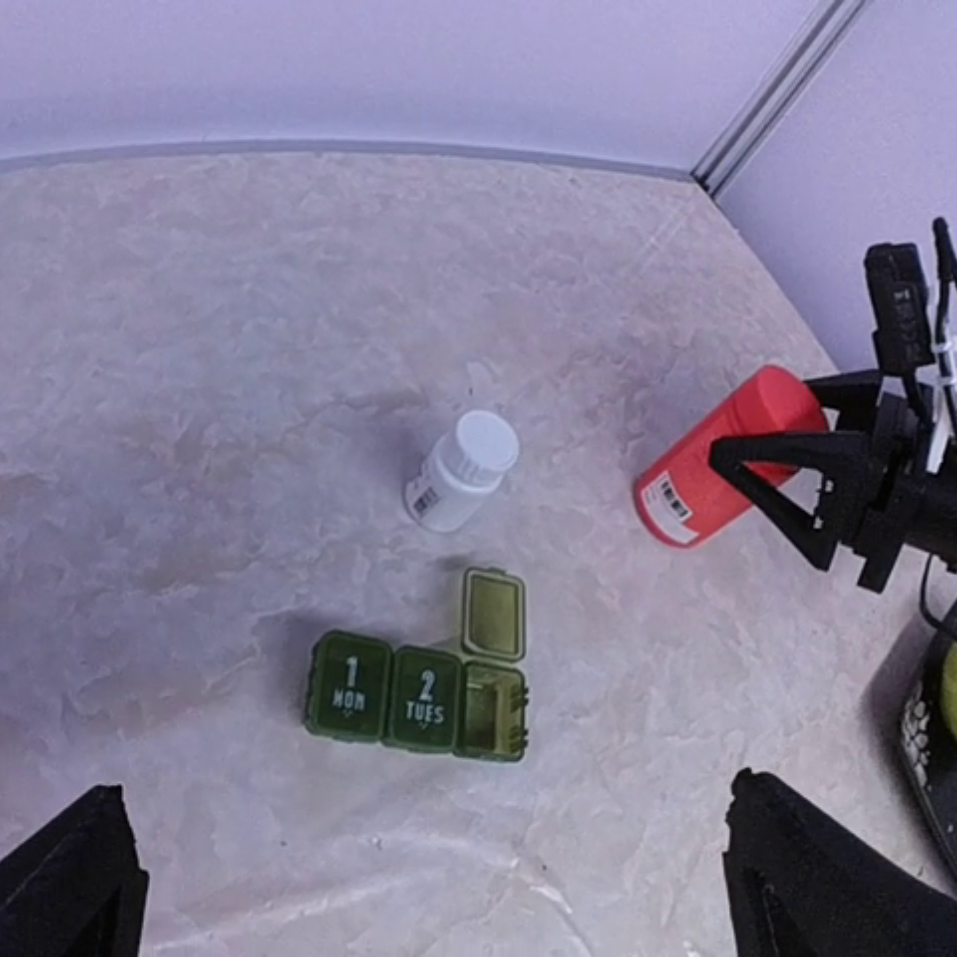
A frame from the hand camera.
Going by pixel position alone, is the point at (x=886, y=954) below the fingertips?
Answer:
yes
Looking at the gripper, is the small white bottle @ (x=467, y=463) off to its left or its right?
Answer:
right
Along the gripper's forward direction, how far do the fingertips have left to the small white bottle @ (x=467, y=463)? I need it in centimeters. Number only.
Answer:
19.7
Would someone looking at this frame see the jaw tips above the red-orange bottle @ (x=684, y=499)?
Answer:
no
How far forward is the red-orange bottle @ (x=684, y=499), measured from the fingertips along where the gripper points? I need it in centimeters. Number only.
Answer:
25.0
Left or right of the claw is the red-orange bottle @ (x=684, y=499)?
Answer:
right
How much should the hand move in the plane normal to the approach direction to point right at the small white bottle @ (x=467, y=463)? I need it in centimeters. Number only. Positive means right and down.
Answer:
1.8, 3.2
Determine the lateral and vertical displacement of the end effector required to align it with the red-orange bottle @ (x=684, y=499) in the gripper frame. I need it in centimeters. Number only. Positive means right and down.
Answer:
13.8, 7.8
